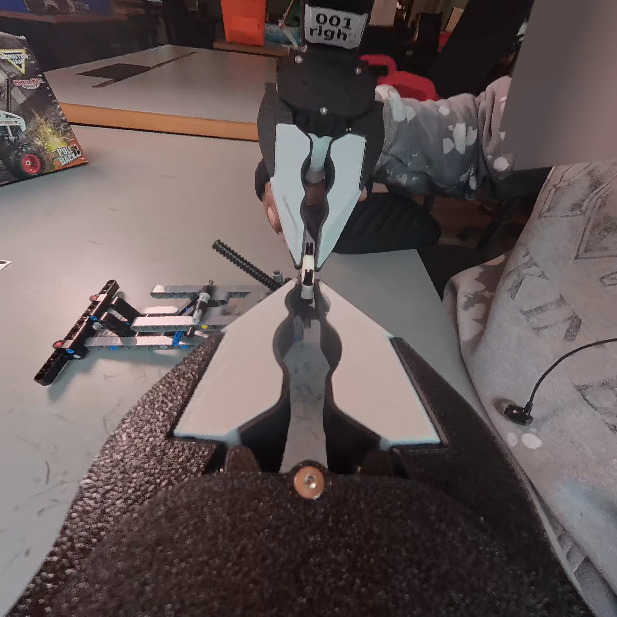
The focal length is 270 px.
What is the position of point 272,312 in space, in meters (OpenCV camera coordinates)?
(-0.015, 0.002, 0.108)

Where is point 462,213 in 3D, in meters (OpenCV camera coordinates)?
(1.124, -0.694, 1.954)

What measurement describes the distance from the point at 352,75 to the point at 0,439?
339 millimetres

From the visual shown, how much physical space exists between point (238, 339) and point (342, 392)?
0.135 ft

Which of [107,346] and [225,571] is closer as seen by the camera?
[225,571]

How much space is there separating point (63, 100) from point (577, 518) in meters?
0.896

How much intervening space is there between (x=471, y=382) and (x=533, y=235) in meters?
0.130

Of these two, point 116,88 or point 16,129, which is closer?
point 16,129

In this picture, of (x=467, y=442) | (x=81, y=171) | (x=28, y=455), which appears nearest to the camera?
(x=467, y=442)

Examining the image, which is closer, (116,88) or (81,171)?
(81,171)

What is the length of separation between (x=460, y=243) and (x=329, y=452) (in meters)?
1.832

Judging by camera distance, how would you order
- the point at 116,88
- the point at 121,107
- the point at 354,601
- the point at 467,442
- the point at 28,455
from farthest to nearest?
the point at 116,88
the point at 121,107
the point at 28,455
the point at 467,442
the point at 354,601

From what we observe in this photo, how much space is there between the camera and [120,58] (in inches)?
35.81

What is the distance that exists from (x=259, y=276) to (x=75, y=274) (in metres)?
0.219

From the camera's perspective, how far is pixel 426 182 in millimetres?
366

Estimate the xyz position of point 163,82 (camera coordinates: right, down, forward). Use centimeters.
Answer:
(-38.8, -60.3, 71.6)

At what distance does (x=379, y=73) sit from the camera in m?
1.072

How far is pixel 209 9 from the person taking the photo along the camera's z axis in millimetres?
2953

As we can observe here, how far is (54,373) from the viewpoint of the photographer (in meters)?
0.188

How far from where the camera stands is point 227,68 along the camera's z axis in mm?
979

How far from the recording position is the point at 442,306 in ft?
0.921

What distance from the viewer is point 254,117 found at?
0.576 m

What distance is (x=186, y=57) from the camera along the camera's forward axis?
104.9 centimetres
